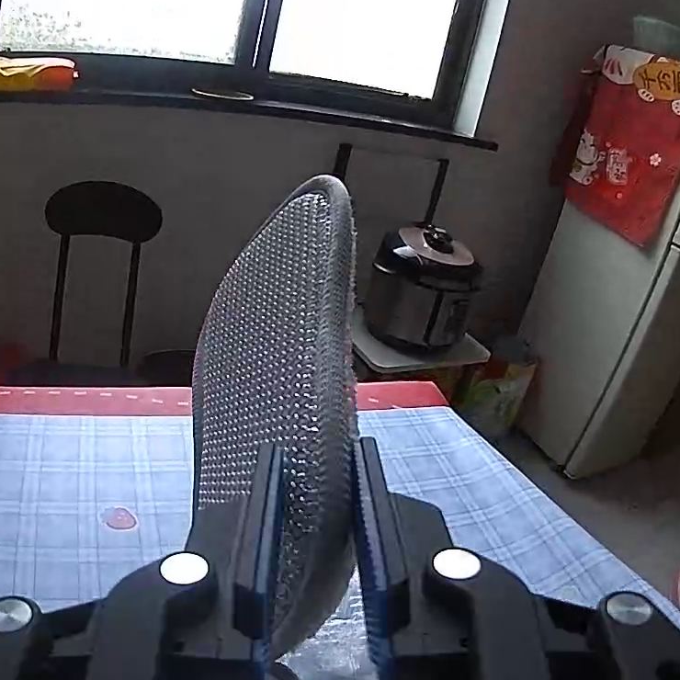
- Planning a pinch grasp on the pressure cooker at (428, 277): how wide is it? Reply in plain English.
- The real-world width of the pressure cooker at (428, 277) is close to 0.25 meters.
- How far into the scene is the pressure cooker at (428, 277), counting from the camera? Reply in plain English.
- The pressure cooker at (428, 277) lies at roughly 1.30 meters from the camera.
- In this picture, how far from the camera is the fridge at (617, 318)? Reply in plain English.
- The camera sees the fridge at (617, 318) at a depth of 1.55 meters.
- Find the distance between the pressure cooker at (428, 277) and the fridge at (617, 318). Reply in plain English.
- The estimated distance from the fridge at (617, 318) to the pressure cooker at (428, 277) is 0.71 meters.
